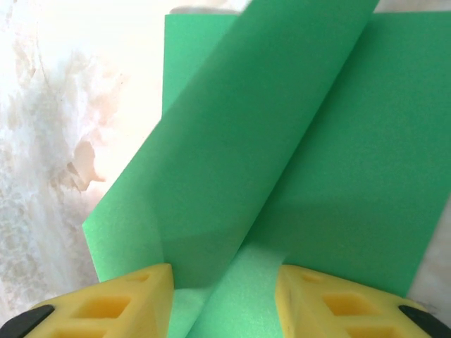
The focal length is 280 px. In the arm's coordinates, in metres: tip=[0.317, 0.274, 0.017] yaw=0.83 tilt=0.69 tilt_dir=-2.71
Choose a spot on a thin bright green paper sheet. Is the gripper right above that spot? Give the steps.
Thin bright green paper sheet: pixel (182, 207)
Spot straight below the gripper: (227, 276)
Error right in the picture: about -0.009 m
Error up in the picture: about 0.026 m
Picture right, in the arm's axes = (cos(yaw), sin(yaw)) = (cos(0.83), sin(0.83)) = (0.675, 0.738)
Picture up, in the arm's axes = (-sin(yaw), cos(yaw)) = (-0.738, 0.675)
Move = error right * picture right + error up * picture up = -0.009 * (0.675, 0.738) + 0.026 * (-0.738, 0.675) = (-0.025, 0.011) m
Target = tip + move = (0.317, 0.274) + (-0.025, 0.011) = (0.292, 0.285) m
Distance to move = sqrt((-0.025)^2 + 0.011^2) = 0.027 m
Lined up (within 0.02 m)? 0.027 >= 0.02, so no
